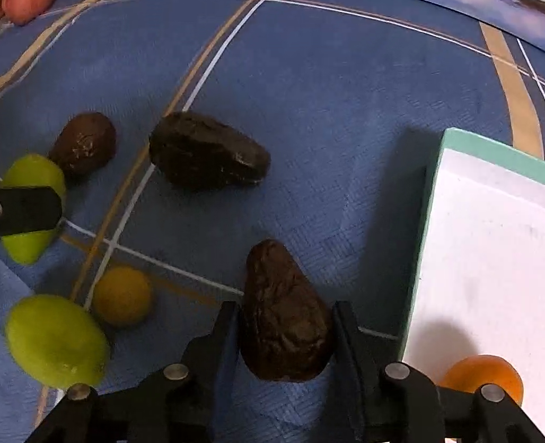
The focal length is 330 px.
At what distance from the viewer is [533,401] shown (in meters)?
0.096

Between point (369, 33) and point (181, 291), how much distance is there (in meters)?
0.207

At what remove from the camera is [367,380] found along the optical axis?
0.244ft

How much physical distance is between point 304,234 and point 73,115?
172 mm

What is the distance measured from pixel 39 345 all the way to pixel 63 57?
246 mm

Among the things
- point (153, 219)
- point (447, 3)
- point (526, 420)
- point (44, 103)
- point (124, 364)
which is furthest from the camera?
point (447, 3)

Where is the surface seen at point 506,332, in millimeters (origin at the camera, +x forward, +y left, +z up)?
(112, -104, -49)

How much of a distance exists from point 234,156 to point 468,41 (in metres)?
0.219

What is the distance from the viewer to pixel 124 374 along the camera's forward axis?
118 mm

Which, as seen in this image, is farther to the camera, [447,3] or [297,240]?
[447,3]

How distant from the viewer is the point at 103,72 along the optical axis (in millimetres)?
198

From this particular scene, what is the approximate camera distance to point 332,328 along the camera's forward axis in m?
0.105

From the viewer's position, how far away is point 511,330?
11.2 cm

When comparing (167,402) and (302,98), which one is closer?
(167,402)

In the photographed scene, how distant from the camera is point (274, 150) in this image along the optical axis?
0.158m

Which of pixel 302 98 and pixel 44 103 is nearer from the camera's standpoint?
pixel 302 98

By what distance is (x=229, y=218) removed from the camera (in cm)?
14.6

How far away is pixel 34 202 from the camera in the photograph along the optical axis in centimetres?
10.8

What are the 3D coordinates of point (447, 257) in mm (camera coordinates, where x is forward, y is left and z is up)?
(129, -77, -16)

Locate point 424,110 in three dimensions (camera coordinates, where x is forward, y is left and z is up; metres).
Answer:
(0.163, -0.086, 0.064)

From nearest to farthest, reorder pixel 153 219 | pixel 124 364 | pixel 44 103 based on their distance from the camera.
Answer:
pixel 124 364 → pixel 153 219 → pixel 44 103

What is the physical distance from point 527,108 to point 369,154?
0.131 meters

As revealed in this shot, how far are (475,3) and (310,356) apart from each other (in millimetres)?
321
